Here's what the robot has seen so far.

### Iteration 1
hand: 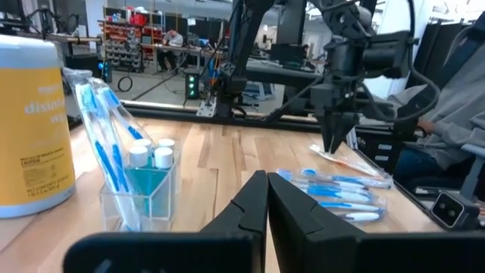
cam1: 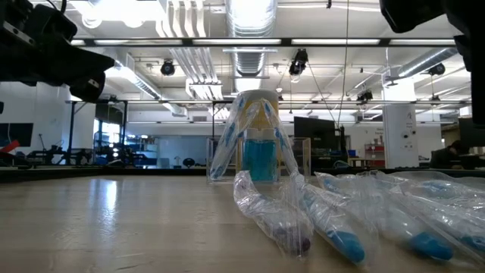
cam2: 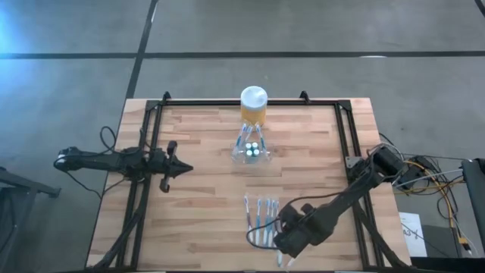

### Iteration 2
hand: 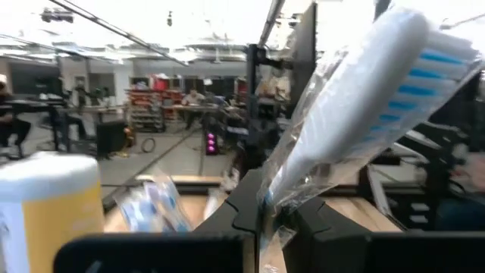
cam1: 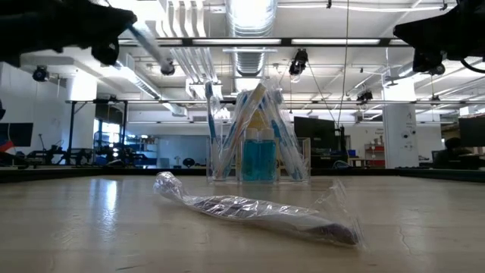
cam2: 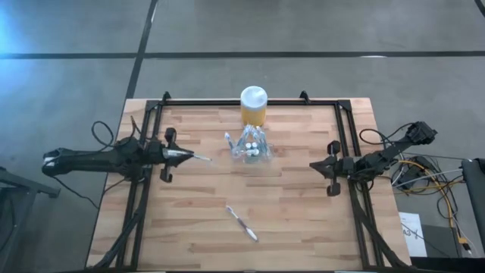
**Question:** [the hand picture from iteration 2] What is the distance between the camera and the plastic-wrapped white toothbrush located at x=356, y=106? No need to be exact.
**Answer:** 6 cm

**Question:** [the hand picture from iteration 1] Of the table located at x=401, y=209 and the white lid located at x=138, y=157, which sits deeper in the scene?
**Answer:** the table

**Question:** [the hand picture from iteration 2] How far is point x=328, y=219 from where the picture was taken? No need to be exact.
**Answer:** 6 cm

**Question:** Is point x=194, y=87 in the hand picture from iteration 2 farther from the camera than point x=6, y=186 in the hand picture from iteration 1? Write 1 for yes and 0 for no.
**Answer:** 1

